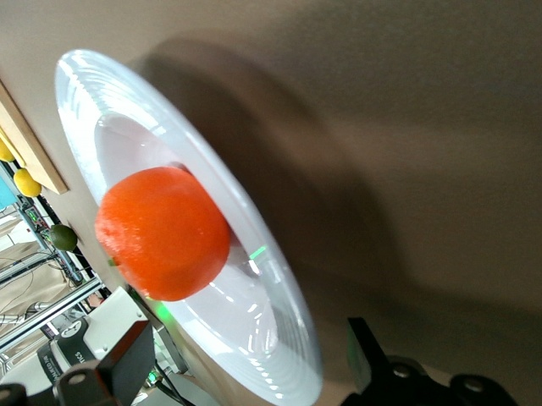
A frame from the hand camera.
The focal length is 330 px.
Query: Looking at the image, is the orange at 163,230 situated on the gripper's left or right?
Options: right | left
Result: left
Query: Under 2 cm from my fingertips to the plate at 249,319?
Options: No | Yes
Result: No
